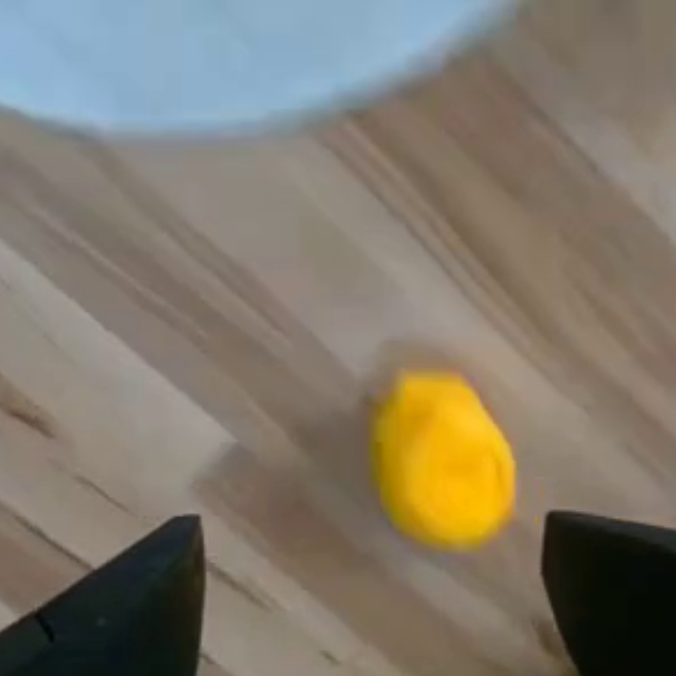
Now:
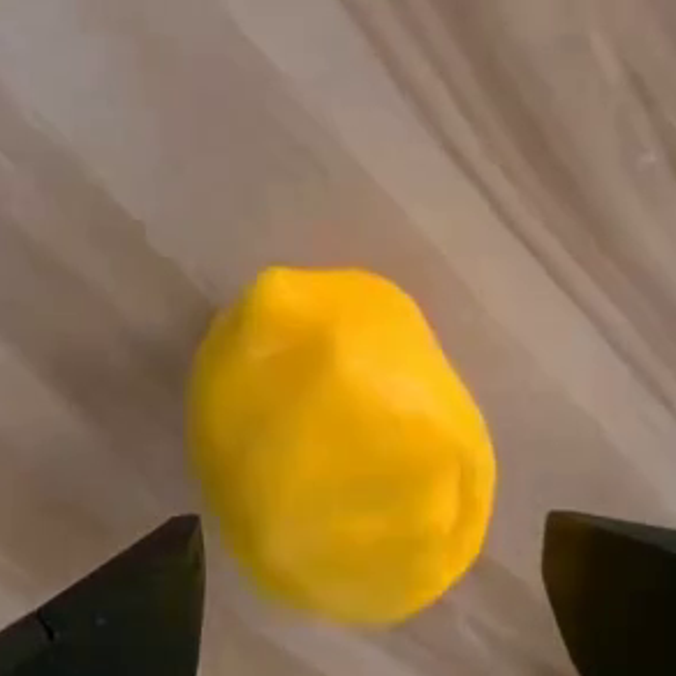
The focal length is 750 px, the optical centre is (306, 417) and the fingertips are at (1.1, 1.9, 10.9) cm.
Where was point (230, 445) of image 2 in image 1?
[391, 452]
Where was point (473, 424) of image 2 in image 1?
[501, 439]
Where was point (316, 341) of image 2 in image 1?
[427, 407]
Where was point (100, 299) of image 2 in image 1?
[317, 393]
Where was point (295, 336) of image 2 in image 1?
[417, 402]
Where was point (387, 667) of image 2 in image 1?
[468, 597]
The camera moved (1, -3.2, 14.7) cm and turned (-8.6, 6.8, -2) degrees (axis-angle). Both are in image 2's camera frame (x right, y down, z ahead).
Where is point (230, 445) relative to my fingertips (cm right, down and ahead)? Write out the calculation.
In image 1: (391, 452)
Lens distortion: small
With the camera's turn undone = (391, 452) rotated by (8.6, -6.8, 2) degrees = (302, 341)
Disparity in y = 341 - 445 = -104 px
Pixels from centre = 341 - 417 = -76 px
Depth = (focal length × move down - pixels from centre × move ahead) / disparity = (750 × (-3.2) - (-76) × 14.7) / (-104) = (-2400 - (-1117.2)) / (-104) = -1282.8 / (-104) = 12.3 cm
Right of the camera = (x - centre x) × depth / focal length = (230 - 306) × 12.3 / 750 = -1.2 cm
Down from the camera = (y - centre y) × depth / focal length = (445 - 417) × 12.3 / 750 = 0.5 cm
Offset = (right, down, depth) - fingertips = (-1.2, 0.5, 12.3) - (1.1, 1.9, 10.9) = (-2.3, -1.4, 1.4) cm
Between the fingers? no
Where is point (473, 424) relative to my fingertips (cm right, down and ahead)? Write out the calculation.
In image 1: (501, 439)
Lens distortion: small
With the camera's turn undone = (501, 439) rotated by (8.6, -6.8, 2) degrees = (410, 332)
Disparity in y = 332 - 424 = -92 px
Pixels from centre = 332 - 417 = -85 px
Depth = (focal length × move down - pixels from centre × move ahead) / disparity = (750 × (-3.2) - (-85) × 14.7) / (-92) = (-2400 - (-1249.5)) / (-92) = -1150.5 / (-92) = 12.5 cm
Right of the camera = (x - centre x) × depth / focal length = (473 - 306) × 12.5 / 750 = 2.8 cm
Down from the camera = (y - centre y) × depth / focal length = (424 - 417) × 12.5 / 750 = 0.1 cm
Offset = (right, down, depth) - fingertips = (2.8, 0.1, 12.5) - (1.1, 1.9, 10.9) = (1.7, -1.8, 1.6) cm
Between the fingers? no
